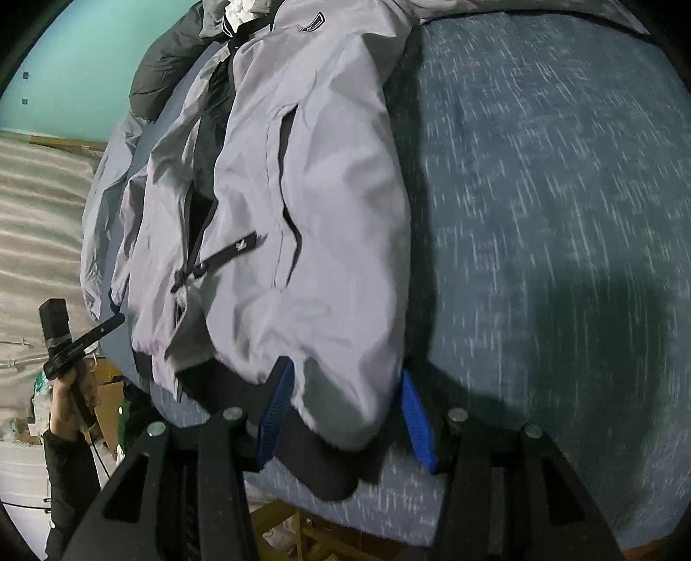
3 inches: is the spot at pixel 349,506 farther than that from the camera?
yes
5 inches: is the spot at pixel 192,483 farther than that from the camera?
no
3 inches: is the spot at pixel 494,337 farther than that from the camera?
yes
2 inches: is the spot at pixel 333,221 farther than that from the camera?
yes
